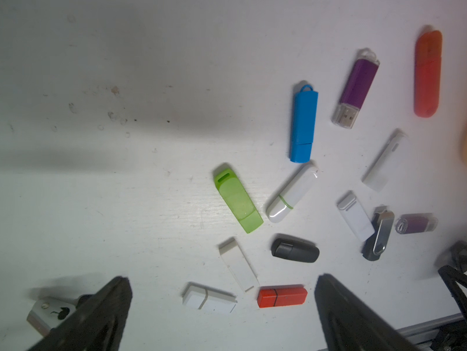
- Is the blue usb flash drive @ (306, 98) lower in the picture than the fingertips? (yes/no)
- No
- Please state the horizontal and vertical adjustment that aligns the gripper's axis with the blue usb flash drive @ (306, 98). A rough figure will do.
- Right 6 centimetres / up 7 centimetres
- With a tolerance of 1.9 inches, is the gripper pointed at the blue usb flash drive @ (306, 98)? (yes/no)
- No
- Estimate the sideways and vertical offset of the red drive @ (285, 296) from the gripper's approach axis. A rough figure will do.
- Right 6 centimetres / down 12 centimetres
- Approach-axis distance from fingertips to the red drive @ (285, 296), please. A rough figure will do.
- 7 centimetres
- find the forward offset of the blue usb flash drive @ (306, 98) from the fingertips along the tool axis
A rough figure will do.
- 9 centimetres
